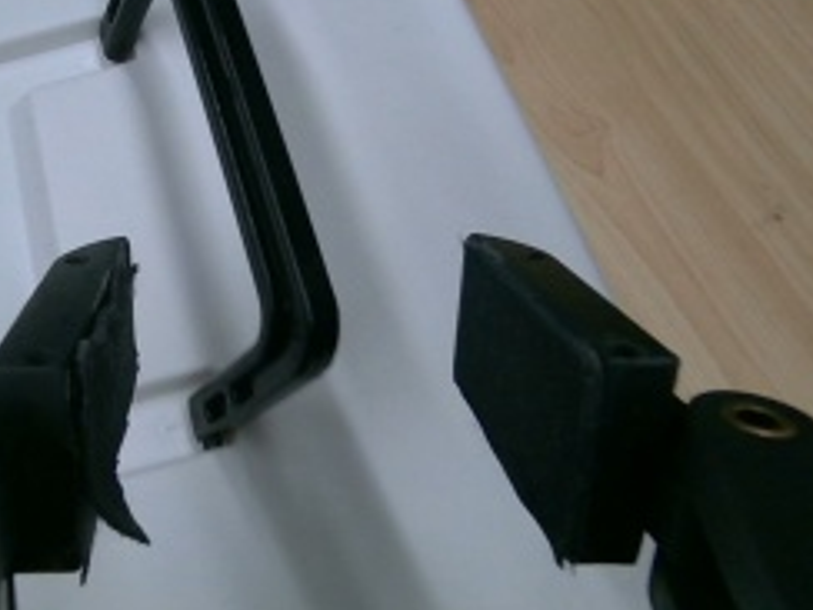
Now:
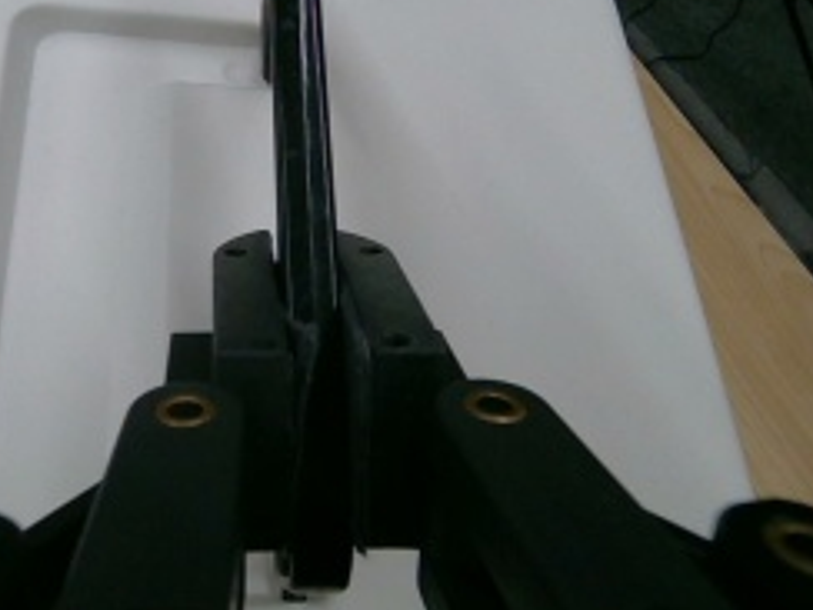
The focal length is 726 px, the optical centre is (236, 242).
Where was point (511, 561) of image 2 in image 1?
on the gripper
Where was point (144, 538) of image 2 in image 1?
on the gripper
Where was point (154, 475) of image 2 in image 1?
on the gripper
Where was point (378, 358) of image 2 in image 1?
on the gripper
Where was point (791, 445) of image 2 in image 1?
out of view
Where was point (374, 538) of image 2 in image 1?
on the gripper
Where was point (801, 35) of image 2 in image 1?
out of view
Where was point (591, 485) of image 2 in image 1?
on the gripper
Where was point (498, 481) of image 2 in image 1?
on the gripper
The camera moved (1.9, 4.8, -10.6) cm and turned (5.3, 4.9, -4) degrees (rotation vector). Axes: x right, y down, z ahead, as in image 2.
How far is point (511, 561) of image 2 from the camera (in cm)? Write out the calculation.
Match in image 1: it moves with the camera, so can't triangulate
Depth ≈ 5.6 cm
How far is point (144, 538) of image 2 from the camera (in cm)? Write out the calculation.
Match in image 1: it moves with the camera, so can't triangulate
Depth ≈ 5.5 cm
